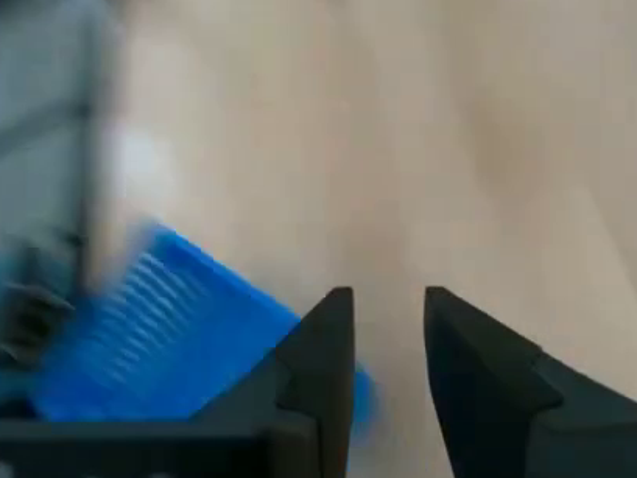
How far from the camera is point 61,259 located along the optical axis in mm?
380

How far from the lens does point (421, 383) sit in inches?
9.46

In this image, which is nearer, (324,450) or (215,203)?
(324,450)

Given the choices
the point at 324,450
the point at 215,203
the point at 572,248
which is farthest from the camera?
the point at 215,203

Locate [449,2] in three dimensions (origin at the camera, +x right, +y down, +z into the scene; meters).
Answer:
(0.083, -0.150, 0.311)

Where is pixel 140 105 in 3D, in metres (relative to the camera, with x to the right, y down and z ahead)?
(-0.142, -0.108, 0.413)

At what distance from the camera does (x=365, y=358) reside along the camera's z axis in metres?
0.26

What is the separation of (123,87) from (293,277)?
0.25 meters

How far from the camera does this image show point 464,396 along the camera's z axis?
0.08 meters

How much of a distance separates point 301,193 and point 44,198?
0.23 m

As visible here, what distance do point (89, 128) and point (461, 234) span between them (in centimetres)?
33.1

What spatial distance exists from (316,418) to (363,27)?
1.062ft

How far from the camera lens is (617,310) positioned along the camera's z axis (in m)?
0.21

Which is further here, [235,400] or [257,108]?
[257,108]

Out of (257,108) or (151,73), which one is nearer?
(257,108)

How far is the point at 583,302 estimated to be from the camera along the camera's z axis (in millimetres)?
220

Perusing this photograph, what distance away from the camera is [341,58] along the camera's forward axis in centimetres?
33.4

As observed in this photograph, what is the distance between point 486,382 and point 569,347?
171 mm

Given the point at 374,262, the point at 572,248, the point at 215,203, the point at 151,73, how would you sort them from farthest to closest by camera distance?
the point at 151,73 → the point at 215,203 → the point at 374,262 → the point at 572,248

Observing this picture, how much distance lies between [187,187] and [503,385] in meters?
0.32

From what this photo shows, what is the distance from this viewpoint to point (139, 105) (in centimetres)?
41.4

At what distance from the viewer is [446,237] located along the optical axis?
0.851ft

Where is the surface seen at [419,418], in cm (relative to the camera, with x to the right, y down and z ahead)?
(4.8, 8.4, 23.5)
